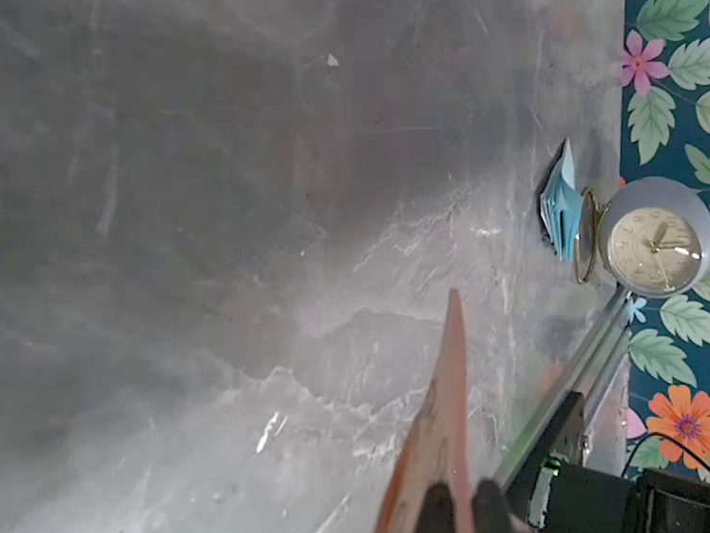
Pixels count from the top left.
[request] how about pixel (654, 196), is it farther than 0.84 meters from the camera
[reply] No
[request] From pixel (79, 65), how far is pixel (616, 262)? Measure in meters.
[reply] About 0.434 meters
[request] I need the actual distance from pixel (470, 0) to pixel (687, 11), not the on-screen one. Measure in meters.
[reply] About 0.410 meters
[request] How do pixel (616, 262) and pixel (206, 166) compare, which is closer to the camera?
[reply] Pixel (206, 166)
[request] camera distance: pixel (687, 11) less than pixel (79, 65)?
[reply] No
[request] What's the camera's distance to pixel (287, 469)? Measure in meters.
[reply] About 0.226 meters
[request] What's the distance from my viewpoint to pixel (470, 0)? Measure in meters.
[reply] About 0.285 meters
